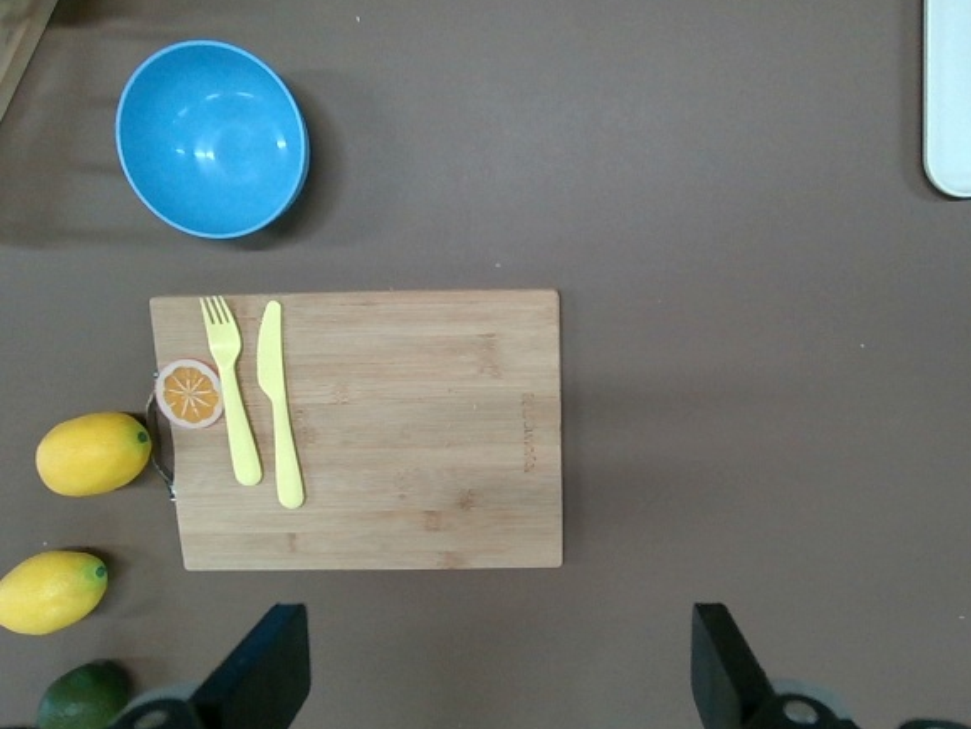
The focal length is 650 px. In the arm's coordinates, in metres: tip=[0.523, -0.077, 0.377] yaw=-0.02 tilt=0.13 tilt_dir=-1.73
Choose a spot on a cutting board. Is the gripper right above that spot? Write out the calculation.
Cutting board: at (424, 398)
Spot straight below the gripper: (538, 351)
Offset right in the picture ≈ -0.093 m
Offset up in the picture ≈ -0.038 m
Picture right, in the arm's axes = (cos(yaw), sin(yaw)) = (cos(-0.02), sin(-0.02)) = (1.000, -0.020)
Picture up, in the arm's axes = (-sin(yaw), cos(yaw)) = (0.020, 1.000)
Move = offset right * picture right + offset up * picture up = -0.093 * (1.000, -0.020) + (-0.038) * (0.020, 1.000) = (-0.094, -0.036) m
Target = tip + move = (0.523, -0.077) + (-0.094, -0.036) = (0.429, -0.113) m
Distance to move = sqrt((-0.094)^2 + (-0.036)^2) = 0.101 m
Lined up (within 0.02 m)? 0.101 >= 0.02, so no
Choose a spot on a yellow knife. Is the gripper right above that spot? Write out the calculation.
Yellow knife: at (271, 340)
Spot straight below the gripper: (538, 351)
Offset right in the picture ≈ -0.214 m
Offset up in the picture ≈ 0.013 m
Picture right, in the arm's axes = (cos(yaw), sin(yaw)) = (cos(-0.02), sin(-0.02)) = (1.000, -0.020)
Picture up, in the arm's axes = (-sin(yaw), cos(yaw)) = (0.020, 1.000)
Move = offset right * picture right + offset up * picture up = -0.214 * (1.000, -0.020) + 0.013 * (0.020, 1.000) = (-0.214, 0.017) m
Target = tip + move = (0.523, -0.077) + (-0.214, 0.017) = (0.309, -0.060) m
Distance to move = sqrt((-0.214)^2 + 0.017^2) = 0.215 m
Lined up (within 0.02 m)? 0.215 >= 0.02, so no
